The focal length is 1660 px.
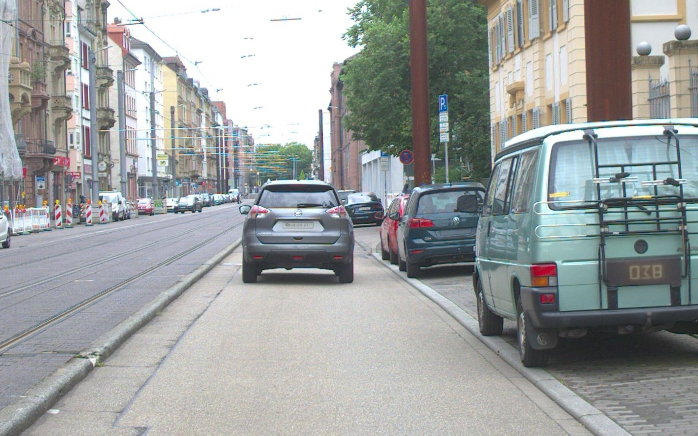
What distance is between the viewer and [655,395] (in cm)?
1214

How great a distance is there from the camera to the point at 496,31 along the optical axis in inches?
2386

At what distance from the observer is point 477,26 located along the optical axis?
60.0m

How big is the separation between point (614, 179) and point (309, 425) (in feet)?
11.9

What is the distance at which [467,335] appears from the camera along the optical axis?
57.9ft

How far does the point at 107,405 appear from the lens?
38.7 ft

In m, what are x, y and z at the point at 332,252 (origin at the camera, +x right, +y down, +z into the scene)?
(-0.27, 0.53, 25.77)

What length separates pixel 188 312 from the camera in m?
20.5

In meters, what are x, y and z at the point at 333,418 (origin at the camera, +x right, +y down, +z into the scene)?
(-0.11, 1.33, 11.07)

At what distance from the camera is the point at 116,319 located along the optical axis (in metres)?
18.2

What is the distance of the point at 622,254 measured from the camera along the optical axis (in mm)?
13028

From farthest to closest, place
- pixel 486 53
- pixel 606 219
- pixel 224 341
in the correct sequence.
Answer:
1. pixel 486 53
2. pixel 224 341
3. pixel 606 219

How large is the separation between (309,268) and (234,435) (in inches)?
619

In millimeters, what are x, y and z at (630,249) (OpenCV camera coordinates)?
(2211, 248, 13055)

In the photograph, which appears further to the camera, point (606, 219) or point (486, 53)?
point (486, 53)

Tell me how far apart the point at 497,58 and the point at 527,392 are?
1949 inches

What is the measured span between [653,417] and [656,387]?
148 cm

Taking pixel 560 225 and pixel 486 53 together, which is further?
pixel 486 53

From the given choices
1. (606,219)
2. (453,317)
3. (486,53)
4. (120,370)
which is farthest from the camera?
(486,53)

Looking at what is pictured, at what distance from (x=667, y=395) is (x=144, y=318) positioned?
304 inches

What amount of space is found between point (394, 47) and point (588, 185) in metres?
48.5

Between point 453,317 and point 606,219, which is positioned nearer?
point 606,219

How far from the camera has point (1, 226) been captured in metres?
48.7
